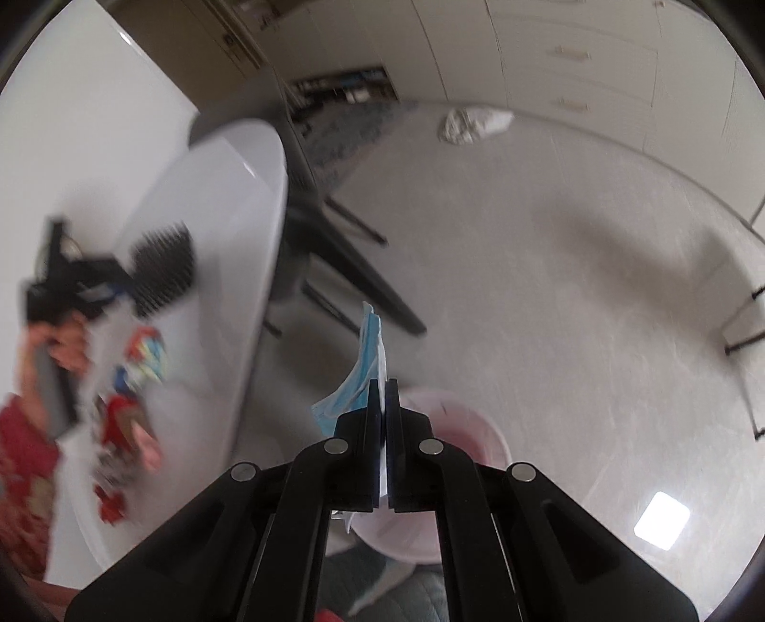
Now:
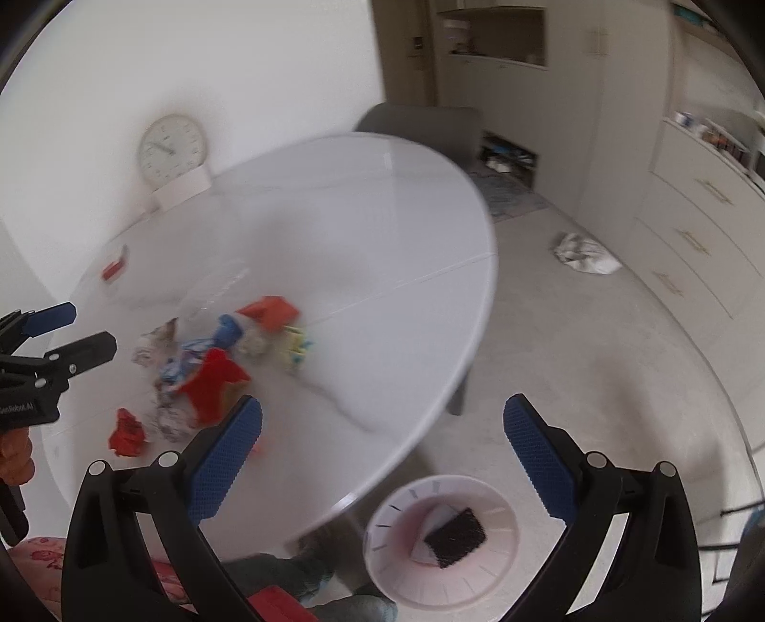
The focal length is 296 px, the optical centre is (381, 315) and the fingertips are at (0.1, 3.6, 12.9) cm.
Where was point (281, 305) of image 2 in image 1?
[138, 332]
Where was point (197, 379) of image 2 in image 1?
[108, 424]
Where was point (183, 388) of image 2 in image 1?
[105, 438]
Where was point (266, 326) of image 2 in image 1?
[134, 355]
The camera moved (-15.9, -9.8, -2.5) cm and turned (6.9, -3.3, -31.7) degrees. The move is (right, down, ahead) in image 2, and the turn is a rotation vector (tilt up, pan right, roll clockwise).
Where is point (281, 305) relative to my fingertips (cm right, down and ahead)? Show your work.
Same point in image 1: (138, 332)
Lens distortion: too large to triangulate
Estimated depth ≈ 35.6 cm
Right of the camera ≈ -12.6 cm
Down from the camera ≈ -1.3 cm
From the fingertips = (right, down, depth) - fingertips = (-12.6, -1.3, 35.6) - (0.1, 3.6, 12.9) = (-12.7, -4.9, 22.7) cm
Between the fingers? no
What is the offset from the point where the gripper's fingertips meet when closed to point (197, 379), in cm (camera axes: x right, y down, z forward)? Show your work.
Same point in image 1: (108, 424)
Lens distortion: too large to triangulate
Estimated depth ≈ 27.3 cm
Right of the camera ≈ -20.2 cm
Down from the camera ≈ 7.0 cm
From the fingertips = (right, down, depth) - fingertips = (-20.2, 7.0, 27.3) - (0.1, 3.6, 12.9) = (-20.3, 3.4, 14.4) cm
Between the fingers? no
